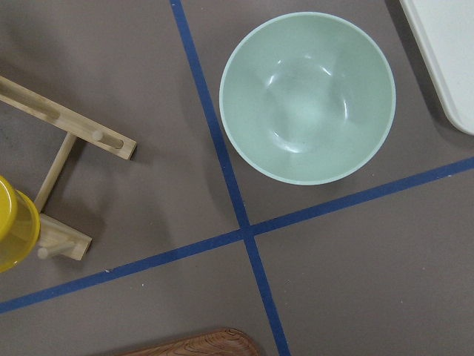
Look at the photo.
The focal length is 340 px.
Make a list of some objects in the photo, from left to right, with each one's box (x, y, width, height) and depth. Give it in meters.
yellow cup: [0, 176, 40, 96], 0.251 m
wooden rack: [0, 76, 136, 184], 0.305 m
light green bowl: [219, 13, 176, 172], 0.307 m
white tray: [401, 0, 73, 135], 0.310 m

